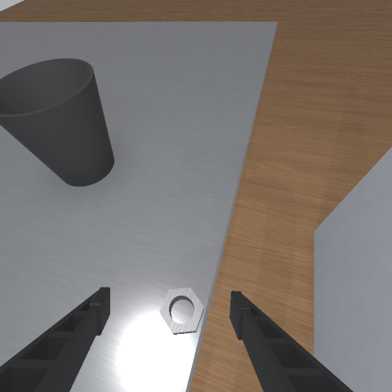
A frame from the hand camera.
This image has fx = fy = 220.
Prompt: Quick one: depth of pixel x=59, y=45? No need to be exact. Reply in plain English.
Response: Maybe 46 cm.

Prompt: What's the distance from my viewpoint to the cup @ x=59, y=125? No need to be exact. Reply in plain English.
Response: I'd say 15 cm.

Prompt: Estimate how far from the lens pixel x=295, y=338 is. No need to be exact. Reply in plain English.
Response: Close to 78 cm.

Prompt: Which is at less depth: pixel x=83, y=40 or the nut @ x=172, y=300? Reply in plain English.
Response: That would be the nut @ x=172, y=300.

Prompt: For my depth test, please say which of pixel x=93, y=106 and pixel x=335, y=266 is the farther object. Reply in plain English.
Response: Pixel x=335, y=266, by depth.

Prompt: Depth of pixel x=59, y=78 from the viewer? No need to be exact. Reply in plain English.
Response: Pixel x=59, y=78 sits about 20 cm away.

Prompt: Distance of pixel x=371, y=49 from camera < 300 cm? Yes or no?
Response: yes

Prompt: Determine the distance from pixel x=93, y=106 to the nut @ x=172, y=300. No need to be exact. Reply in plain English.
Response: I'd say 16 cm.

